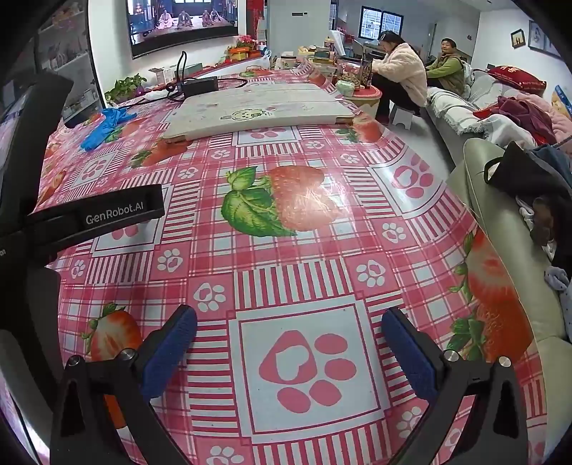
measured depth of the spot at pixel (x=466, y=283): 10.9 cm
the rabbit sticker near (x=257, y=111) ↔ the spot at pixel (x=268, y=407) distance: 29.8 cm
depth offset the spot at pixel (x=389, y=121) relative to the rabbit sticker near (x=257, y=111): 132.3 cm
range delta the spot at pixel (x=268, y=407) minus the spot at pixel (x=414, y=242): -5.4 cm
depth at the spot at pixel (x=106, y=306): 10.8 cm
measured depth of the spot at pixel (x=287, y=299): 12.0 cm
